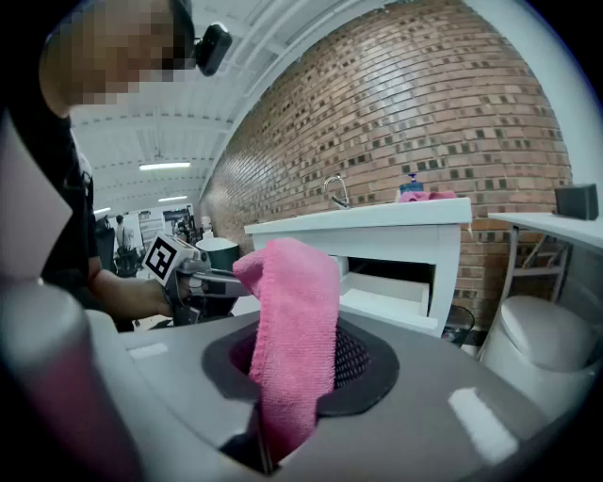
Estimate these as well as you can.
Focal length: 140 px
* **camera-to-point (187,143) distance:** 2395 mm
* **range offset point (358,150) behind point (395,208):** 476 mm
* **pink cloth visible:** Yes
